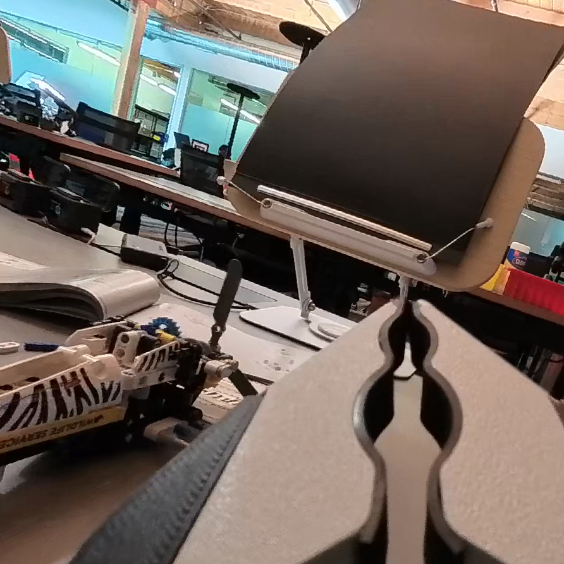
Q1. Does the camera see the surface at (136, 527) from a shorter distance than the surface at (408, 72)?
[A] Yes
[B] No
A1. [A]

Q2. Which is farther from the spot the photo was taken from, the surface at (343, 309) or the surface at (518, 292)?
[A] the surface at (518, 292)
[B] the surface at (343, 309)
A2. [B]

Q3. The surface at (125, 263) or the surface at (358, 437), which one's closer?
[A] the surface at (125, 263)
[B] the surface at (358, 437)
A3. [B]

